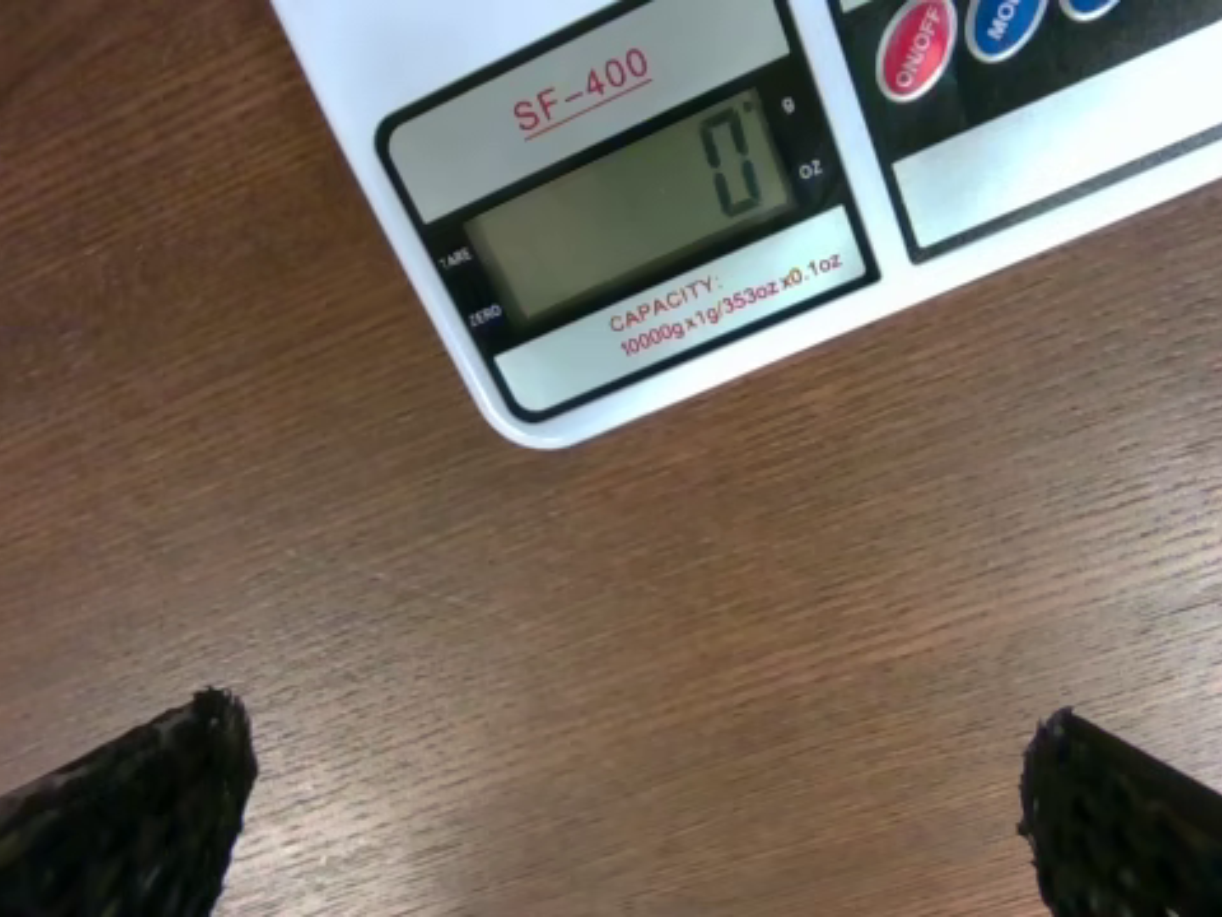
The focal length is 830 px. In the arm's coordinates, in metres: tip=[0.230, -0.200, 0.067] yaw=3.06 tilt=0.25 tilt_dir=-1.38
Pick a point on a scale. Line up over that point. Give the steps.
Scale: pixel (683, 179)
Spot straight below the gripper: (674, 546)
Offset right in the image ≈ 0.001 m
Offset up in the image ≈ 0.069 m
Image right, in the arm's axes = (cos(yaw), sin(yaw)) = (cos(3.06), sin(3.06)) = (-0.997, 0.082)
Image up, in the arm's axes = (-sin(yaw), cos(yaw)) = (-0.082, -0.997)
Move = offset right × image right + offset up × image up = 0.001 × (-0.997, 0.082) + 0.069 × (-0.082, -0.997) = (-0.007, -0.069) m
Target = tip + move = (0.230, -0.200) + (-0.007, -0.069) = (0.223, -0.269) m
Distance to move = √((-0.007)² + (-0.069)²) = 0.069 m
Lined up to begin with (within 0.02 m)? 0.069 ≥ 0.02, so no
